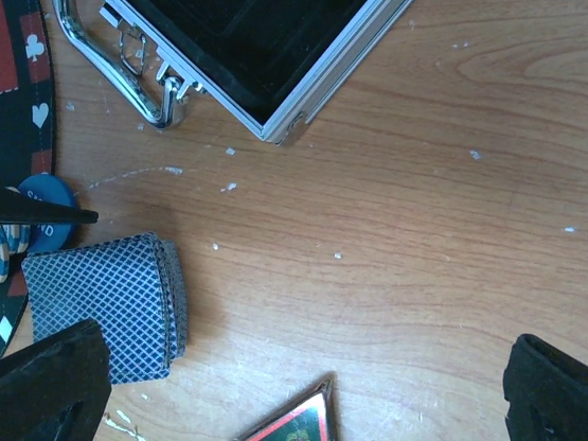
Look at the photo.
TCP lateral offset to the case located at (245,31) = 31mm left
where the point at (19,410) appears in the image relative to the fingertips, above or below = below
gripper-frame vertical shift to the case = 55mm up
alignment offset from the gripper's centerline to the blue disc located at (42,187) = 156mm left / 29mm down
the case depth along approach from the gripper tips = 136mm
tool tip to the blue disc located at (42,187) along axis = 145mm
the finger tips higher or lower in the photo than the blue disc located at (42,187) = lower
